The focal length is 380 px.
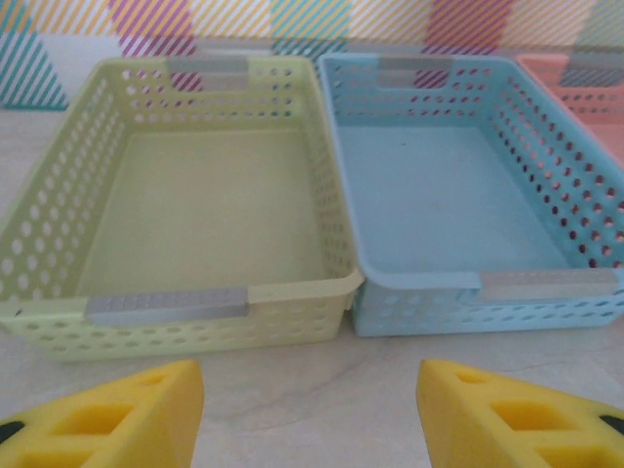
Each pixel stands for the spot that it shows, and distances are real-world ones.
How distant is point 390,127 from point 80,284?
0.35 meters

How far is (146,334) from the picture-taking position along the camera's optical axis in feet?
0.74

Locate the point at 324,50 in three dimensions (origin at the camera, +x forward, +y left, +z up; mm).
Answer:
(443, -21, 215)

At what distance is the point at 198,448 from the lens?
0.22m

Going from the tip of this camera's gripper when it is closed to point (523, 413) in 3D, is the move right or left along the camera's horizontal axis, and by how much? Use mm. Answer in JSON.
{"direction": "right", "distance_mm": 40}

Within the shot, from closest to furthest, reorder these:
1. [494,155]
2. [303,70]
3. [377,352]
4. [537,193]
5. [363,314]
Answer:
1. [363,314]
2. [377,352]
3. [537,193]
4. [303,70]
5. [494,155]

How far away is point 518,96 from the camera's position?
38.7cm

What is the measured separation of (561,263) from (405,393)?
0.18 meters

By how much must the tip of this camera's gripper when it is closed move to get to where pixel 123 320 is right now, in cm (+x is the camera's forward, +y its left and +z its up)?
(9.8, 9.2, -0.7)

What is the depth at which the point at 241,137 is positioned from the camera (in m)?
0.43

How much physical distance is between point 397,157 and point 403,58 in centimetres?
10.1

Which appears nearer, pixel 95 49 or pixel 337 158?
pixel 337 158

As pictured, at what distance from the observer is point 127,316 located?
189 millimetres

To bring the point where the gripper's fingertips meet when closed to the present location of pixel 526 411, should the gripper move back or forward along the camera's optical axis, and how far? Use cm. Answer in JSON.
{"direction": "back", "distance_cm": 2.2}

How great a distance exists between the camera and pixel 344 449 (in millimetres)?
223

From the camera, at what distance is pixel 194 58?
37.9 cm

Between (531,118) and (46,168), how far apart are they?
0.42 meters

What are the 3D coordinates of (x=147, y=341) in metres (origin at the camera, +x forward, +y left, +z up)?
(0.234, 0.097, -0.065)

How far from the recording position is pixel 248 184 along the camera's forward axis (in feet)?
1.23

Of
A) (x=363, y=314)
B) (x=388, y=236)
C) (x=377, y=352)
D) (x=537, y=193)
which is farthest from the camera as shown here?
(x=537, y=193)

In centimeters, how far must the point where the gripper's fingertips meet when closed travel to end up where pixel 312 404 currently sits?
16.3

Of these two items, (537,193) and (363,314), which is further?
(537,193)

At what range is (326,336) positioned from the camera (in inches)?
10.19

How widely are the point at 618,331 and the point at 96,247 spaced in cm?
41.1

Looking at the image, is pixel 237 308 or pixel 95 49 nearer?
pixel 237 308

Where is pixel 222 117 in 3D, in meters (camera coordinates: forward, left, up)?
(0.422, 0.092, 0.130)

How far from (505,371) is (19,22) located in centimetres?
58.0
